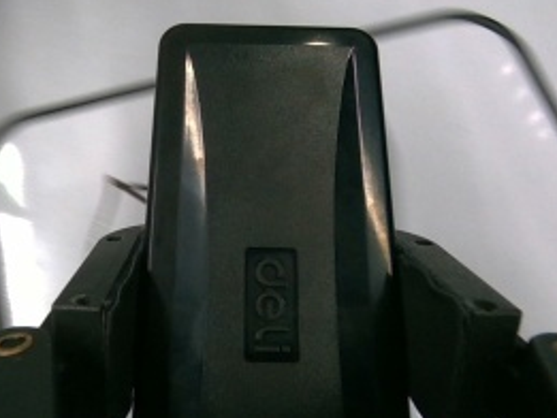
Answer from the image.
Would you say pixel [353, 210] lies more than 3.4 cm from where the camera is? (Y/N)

Y

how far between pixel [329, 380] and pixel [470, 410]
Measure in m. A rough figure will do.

About 0.02 m, straight-line.

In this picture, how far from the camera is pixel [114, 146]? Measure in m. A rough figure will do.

0.12 m, roughly.

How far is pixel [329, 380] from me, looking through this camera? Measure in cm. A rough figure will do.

Maybe 7 cm.

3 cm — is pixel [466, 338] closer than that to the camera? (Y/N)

N

